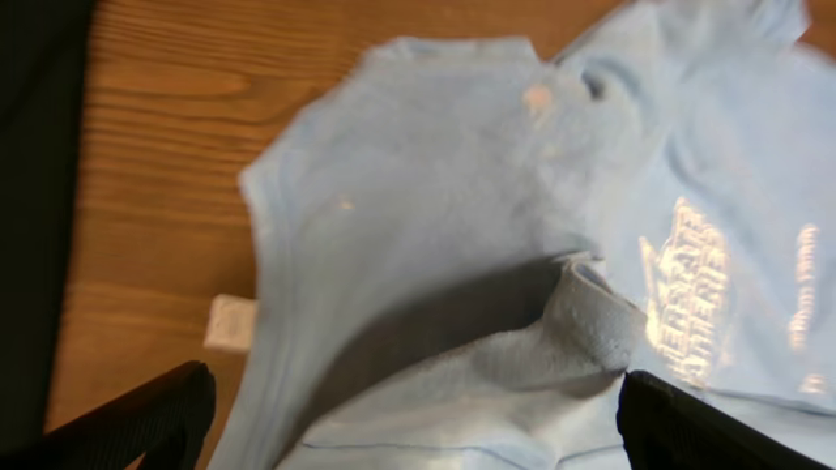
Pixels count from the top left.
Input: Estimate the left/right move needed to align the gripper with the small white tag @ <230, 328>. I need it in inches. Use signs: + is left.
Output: +4.0
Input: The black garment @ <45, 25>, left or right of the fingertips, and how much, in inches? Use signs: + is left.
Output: +7.6
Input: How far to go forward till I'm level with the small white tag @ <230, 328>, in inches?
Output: 4.4
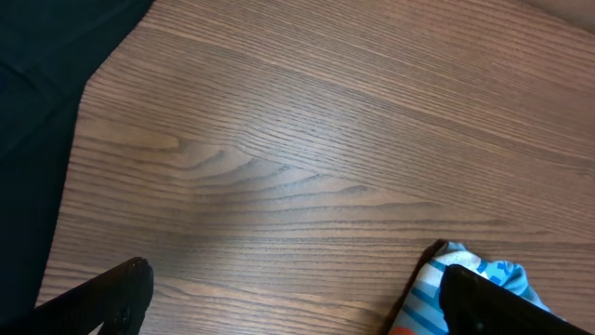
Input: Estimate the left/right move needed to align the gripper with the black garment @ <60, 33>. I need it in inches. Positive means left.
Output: +7.4
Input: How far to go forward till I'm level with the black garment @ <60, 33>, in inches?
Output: 7.3
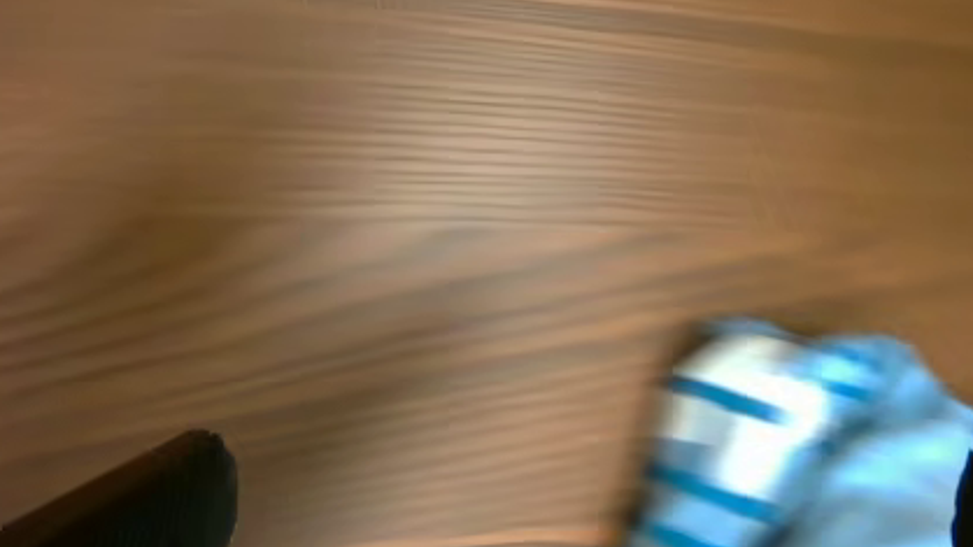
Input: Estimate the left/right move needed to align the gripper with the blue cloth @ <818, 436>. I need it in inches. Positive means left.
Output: -3.3
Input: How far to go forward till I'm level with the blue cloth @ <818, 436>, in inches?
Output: 6.0
